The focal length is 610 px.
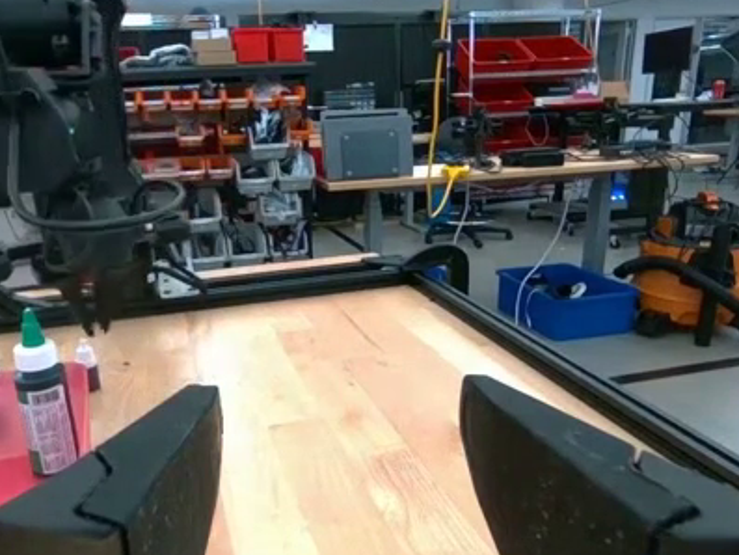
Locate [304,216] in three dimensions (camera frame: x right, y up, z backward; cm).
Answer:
(-25.6, 23.2, -232.5)

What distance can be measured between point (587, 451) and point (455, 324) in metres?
0.61

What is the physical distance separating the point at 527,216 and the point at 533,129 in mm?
953

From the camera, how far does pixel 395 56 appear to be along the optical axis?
3661mm

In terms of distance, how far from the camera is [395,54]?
144.13 inches

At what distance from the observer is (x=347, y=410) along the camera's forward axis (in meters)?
0.50

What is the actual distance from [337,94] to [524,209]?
164.9 cm

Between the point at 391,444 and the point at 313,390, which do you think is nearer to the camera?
the point at 391,444

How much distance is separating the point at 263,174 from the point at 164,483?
2200mm

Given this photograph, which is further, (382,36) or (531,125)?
(382,36)

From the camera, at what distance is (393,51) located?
12.003 ft

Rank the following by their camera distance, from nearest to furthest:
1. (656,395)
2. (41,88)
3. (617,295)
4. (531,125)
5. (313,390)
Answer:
1. (41,88)
2. (313,390)
3. (656,395)
4. (617,295)
5. (531,125)

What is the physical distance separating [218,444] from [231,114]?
218.2 centimetres

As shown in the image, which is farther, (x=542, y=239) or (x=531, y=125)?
(x=542, y=239)

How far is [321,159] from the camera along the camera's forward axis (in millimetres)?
2244

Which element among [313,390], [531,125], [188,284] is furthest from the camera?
[531,125]

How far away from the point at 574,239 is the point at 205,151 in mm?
2383

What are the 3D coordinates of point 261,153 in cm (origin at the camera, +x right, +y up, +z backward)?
(-38.9, 44.2, -214.0)

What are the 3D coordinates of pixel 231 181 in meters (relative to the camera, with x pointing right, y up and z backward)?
(-0.512, 0.355, -2.198)

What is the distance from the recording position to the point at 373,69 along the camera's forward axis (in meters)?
3.63

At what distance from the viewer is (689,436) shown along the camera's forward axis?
1.457 ft

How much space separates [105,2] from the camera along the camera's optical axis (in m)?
0.45

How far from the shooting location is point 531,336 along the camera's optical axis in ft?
2.03
